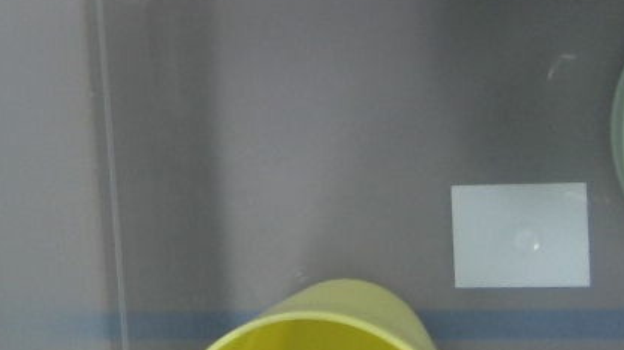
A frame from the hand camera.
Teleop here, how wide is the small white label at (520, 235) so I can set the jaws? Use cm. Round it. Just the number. 4
